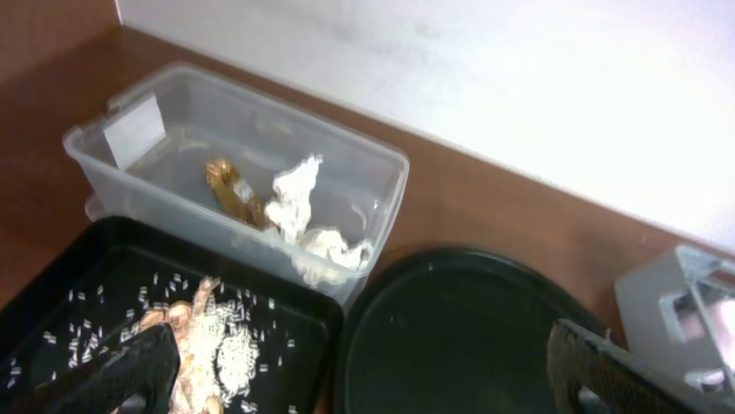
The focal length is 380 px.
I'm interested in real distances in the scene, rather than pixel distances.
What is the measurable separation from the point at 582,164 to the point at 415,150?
0.923 feet

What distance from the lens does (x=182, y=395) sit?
32.3 centimetres

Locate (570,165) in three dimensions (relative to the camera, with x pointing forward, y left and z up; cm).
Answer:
(64.9, -34.6, 7.0)

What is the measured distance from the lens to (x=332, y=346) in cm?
38.8

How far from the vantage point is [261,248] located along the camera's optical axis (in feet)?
1.160

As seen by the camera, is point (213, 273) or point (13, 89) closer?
point (213, 273)

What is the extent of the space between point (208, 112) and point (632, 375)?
540mm

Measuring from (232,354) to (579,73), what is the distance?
1.896 feet

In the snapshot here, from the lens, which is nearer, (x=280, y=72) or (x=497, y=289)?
(x=497, y=289)

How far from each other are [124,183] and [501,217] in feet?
1.648

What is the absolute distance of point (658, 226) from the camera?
0.686 meters

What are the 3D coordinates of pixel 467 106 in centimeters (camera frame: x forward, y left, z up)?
(62.4, -16.3, 16.5)

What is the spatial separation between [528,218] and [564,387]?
0.567 meters

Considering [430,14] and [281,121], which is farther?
[430,14]

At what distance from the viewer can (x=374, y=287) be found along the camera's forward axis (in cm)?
43.7

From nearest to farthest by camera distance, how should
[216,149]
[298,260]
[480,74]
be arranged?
1. [298,260]
2. [216,149]
3. [480,74]

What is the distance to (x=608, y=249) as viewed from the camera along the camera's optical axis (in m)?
0.614

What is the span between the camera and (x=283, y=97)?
2.156 feet

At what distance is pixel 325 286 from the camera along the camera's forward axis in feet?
1.229

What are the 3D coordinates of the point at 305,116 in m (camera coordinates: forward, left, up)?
(0.477, 0.078, 0.113)

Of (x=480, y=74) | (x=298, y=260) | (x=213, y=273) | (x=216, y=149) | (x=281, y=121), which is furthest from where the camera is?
(x=480, y=74)

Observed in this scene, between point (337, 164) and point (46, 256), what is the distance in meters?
0.332

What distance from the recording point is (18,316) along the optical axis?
0.318m
